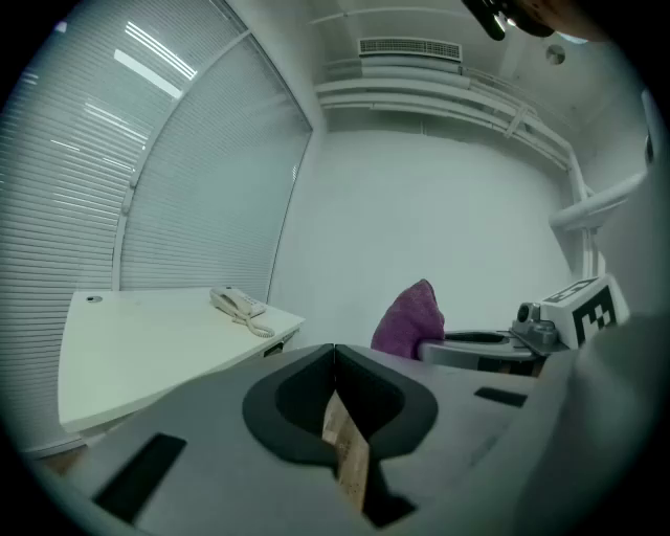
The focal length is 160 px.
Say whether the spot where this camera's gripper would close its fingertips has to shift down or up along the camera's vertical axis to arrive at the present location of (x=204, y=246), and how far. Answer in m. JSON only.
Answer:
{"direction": "up", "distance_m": 0.162}

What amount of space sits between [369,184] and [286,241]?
90.6cm

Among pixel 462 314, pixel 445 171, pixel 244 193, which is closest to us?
pixel 244 193

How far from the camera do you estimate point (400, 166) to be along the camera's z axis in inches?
50.36

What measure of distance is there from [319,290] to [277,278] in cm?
40.2

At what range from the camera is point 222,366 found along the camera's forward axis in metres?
0.291

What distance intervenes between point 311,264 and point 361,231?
510 mm

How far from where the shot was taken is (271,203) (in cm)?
117.5

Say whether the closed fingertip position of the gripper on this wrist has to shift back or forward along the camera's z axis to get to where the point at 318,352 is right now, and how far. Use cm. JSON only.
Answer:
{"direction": "back", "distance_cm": 2.0}

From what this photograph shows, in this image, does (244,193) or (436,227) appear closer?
(244,193)

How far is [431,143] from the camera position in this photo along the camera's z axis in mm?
1232

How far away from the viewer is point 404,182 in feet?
4.126

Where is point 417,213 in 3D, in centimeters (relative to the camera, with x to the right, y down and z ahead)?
(67.8, -44.5, 121.3)

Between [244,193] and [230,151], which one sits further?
[244,193]

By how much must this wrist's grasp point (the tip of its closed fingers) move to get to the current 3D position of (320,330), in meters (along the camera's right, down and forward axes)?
(-0.144, 0.502, 1.178)

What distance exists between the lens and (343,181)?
1.380 metres

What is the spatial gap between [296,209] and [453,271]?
147.9 centimetres

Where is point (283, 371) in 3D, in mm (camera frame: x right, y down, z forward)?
(-25, 50, 64)

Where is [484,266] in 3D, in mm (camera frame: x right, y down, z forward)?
(1250, 8, 1052)

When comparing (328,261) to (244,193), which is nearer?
(244,193)

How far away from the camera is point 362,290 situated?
1249 mm

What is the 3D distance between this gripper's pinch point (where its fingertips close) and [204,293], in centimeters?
92.0

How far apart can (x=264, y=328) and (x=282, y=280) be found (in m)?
0.912

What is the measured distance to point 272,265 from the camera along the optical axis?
4.453ft

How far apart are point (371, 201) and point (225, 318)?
131.6cm

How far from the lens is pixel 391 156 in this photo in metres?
1.309

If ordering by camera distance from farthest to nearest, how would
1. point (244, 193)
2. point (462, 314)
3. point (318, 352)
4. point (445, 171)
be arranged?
point (445, 171) > point (462, 314) > point (244, 193) > point (318, 352)
